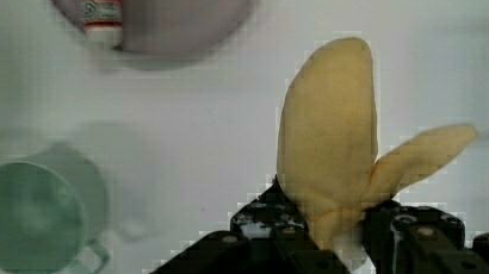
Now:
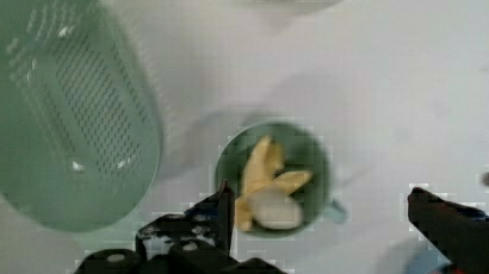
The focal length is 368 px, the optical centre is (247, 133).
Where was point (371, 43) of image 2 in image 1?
out of view
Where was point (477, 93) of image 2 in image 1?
out of view
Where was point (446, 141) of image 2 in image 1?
out of view
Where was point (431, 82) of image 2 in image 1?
out of view
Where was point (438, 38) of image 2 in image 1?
out of view
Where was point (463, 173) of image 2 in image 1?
out of view
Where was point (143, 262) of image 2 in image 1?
on the gripper
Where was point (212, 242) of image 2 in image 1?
on the gripper
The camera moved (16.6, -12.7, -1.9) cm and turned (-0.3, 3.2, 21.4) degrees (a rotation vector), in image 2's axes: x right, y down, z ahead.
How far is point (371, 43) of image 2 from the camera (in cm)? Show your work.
Match in image 1: out of view, so can't triangulate
Depth by eye ~ 45.2 cm
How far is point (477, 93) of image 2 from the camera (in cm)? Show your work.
Match in image 1: out of view, so can't triangulate
Depth by eye ~ 44.4 cm
